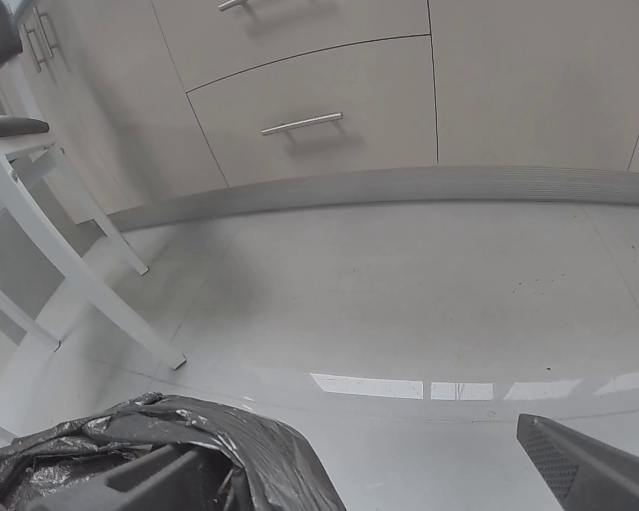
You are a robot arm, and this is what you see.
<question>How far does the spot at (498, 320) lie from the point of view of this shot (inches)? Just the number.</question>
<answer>13.4</answer>
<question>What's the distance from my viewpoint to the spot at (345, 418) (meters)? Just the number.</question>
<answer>0.316</answer>
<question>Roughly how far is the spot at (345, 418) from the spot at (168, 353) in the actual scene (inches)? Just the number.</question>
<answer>12.0</answer>
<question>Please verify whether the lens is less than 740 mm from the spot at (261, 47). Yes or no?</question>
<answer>Yes.</answer>
